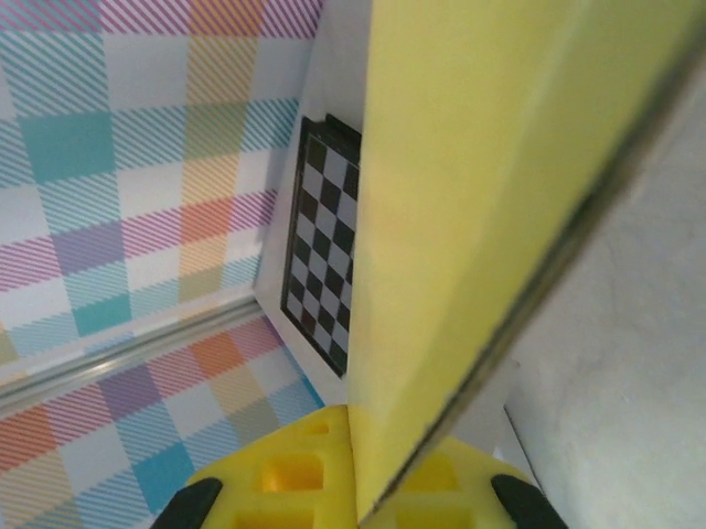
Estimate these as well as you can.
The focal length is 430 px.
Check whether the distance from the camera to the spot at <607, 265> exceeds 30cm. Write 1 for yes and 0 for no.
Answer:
1
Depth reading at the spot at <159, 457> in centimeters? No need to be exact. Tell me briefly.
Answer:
Estimated at 76cm.
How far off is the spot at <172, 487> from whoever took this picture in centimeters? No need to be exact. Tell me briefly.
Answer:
75cm or so.
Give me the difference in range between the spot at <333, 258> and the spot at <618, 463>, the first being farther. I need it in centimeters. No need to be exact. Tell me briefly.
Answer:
The spot at <333, 258> sits 20cm further back.
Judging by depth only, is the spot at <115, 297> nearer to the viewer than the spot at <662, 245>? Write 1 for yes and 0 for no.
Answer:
0
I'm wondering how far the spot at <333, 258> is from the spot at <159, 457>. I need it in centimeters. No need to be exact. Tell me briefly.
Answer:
roughly 49cm
